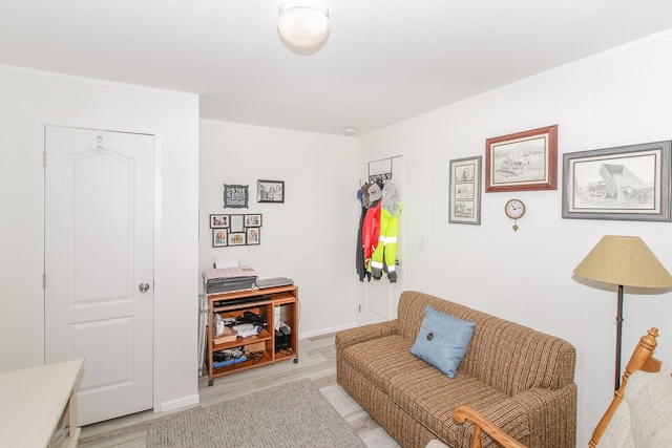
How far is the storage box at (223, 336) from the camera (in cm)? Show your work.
Opposite edges: (212, 339), (237, 334)
Physical size ~ 25.0 cm
Size in pixels = sqrt((237 - 212)**2 + (339 - 334)**2) = 25 px
Focal length ~ 330 px
Distance = focal length * physical size / size in pixels = 330 * 25.0 / 25 = 330.0 cm
